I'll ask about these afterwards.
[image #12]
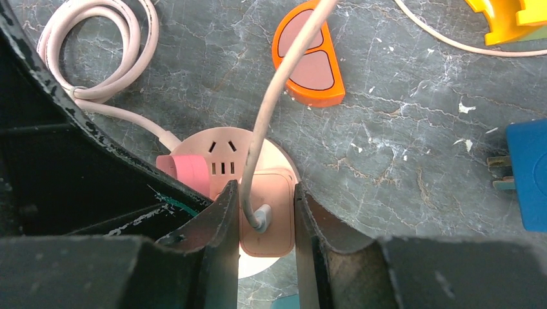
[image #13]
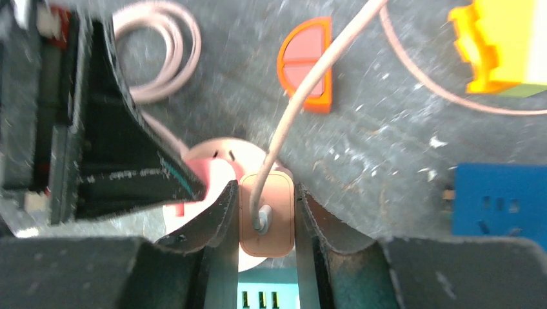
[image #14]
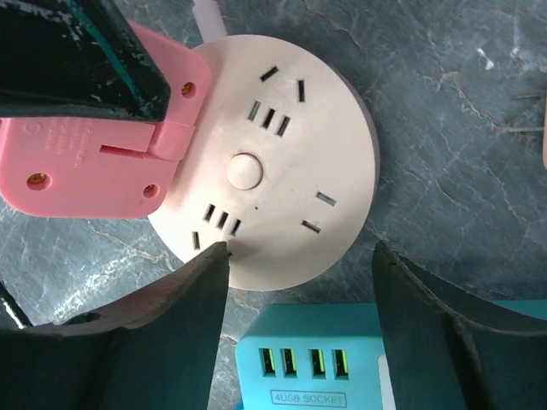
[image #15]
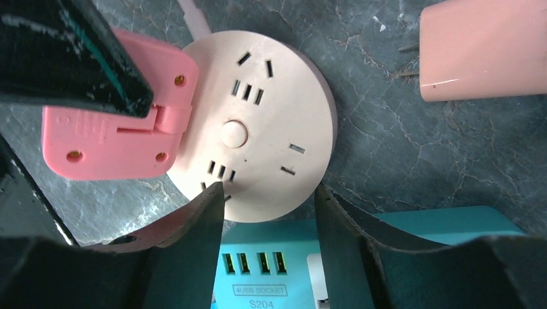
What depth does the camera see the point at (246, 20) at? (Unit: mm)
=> About 166 mm
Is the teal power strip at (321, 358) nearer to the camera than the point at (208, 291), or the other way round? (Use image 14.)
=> The point at (208, 291)
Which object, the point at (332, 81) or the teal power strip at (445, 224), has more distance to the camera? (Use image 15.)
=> The point at (332, 81)
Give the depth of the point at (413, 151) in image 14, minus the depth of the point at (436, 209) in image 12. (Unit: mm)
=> -40 mm
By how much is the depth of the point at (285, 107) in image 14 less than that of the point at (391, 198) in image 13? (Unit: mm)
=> 79 mm
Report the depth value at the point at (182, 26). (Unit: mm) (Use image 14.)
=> About 177 mm
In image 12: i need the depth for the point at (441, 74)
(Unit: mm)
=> About 192 mm
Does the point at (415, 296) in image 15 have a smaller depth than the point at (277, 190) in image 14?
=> Yes
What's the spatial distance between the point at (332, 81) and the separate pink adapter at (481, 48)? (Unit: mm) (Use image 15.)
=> About 68 mm
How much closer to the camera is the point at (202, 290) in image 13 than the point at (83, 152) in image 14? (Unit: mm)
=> 61 mm
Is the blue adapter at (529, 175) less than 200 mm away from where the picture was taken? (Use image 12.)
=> Yes
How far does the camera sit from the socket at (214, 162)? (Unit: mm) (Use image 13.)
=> About 194 mm
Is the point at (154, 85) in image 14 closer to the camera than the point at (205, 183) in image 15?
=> Yes
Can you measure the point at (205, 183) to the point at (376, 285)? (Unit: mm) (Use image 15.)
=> About 114 mm
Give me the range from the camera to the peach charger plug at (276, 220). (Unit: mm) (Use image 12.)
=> About 133 mm
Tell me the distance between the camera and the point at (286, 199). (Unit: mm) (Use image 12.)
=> About 135 mm
